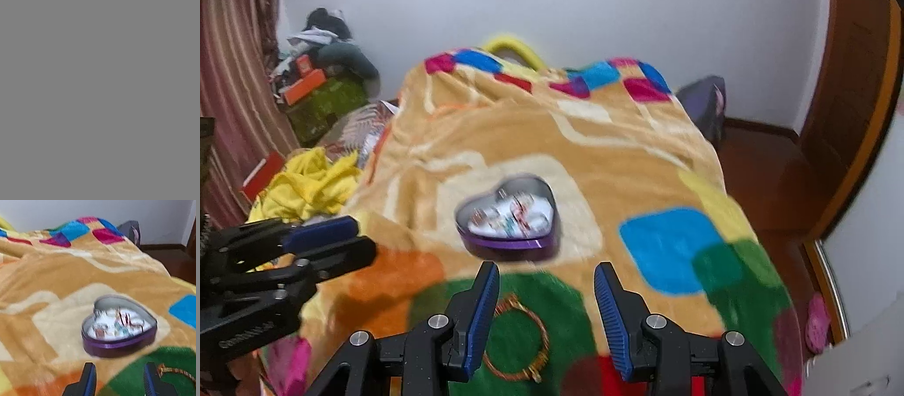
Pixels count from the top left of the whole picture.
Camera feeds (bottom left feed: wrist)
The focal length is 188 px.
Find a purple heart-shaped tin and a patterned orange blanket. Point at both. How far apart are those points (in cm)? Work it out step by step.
Purple heart-shaped tin: pixel (117, 348), depth ≈ 23.3 cm
Patterned orange blanket: pixel (4, 295), depth ≈ 29.1 cm
Gap in the image plane ≈ 22.1 cm
Depth gap = 29.1 − 23.3 = 5.8 cm
Total distance = √(gap in the image plane² + depth gap²) = √(22.1² + 5.8²) = 22.8 cm
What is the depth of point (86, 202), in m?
1.273
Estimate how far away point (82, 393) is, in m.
0.089
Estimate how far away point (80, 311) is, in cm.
29.9
